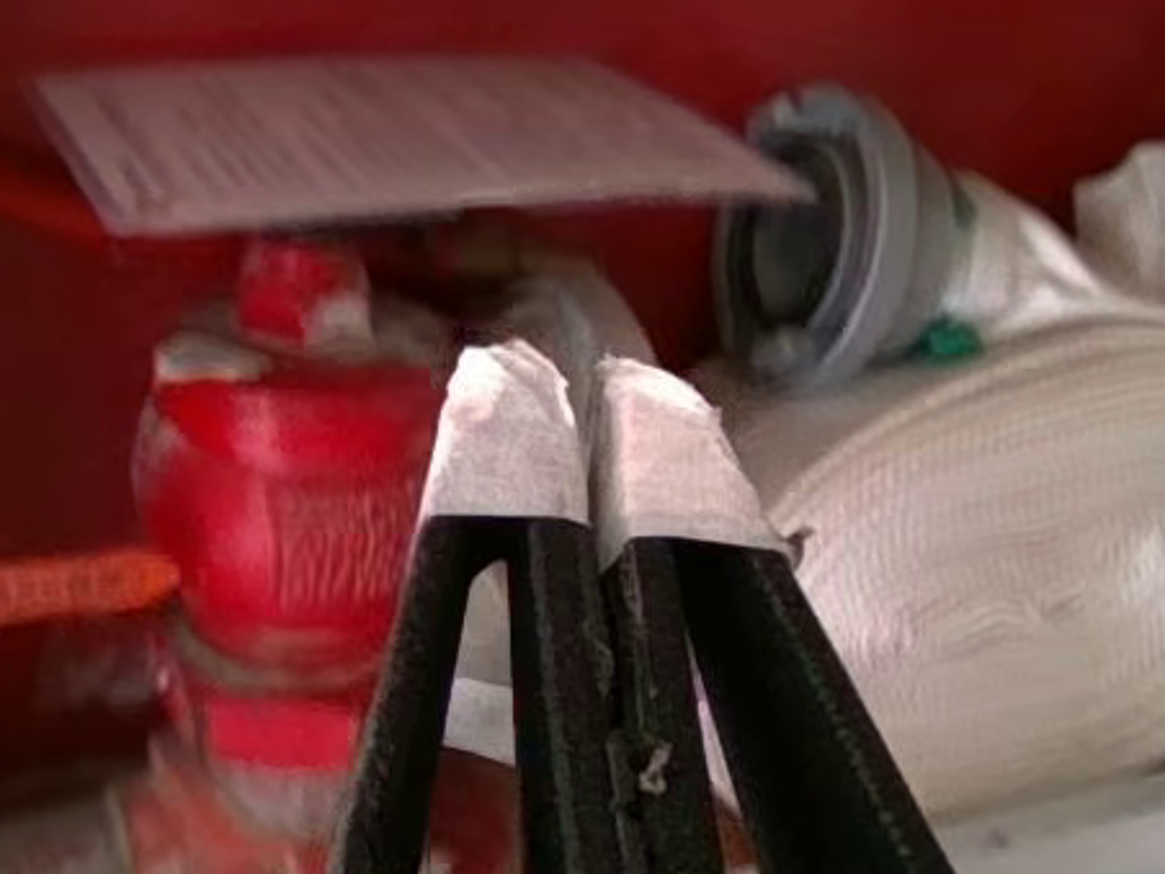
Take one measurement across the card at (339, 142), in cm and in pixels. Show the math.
Real size ≈ 20.1 cm
Edges: (60, 155), (719, 126)
Size in the image = √((719 - 60)² + (155 - 126)²) = 660 px
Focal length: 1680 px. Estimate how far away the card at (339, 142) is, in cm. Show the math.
Distance = focal length × real size / size in the image = 1680 × 20.1 / 660 = 51.2 cm
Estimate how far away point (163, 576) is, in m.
0.498
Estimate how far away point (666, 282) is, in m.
0.660
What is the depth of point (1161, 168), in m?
0.676
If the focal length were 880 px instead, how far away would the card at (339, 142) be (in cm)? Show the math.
Distance = focal length × real size / size in the image = 880 × 20.1 / 660 = 26.8 cm
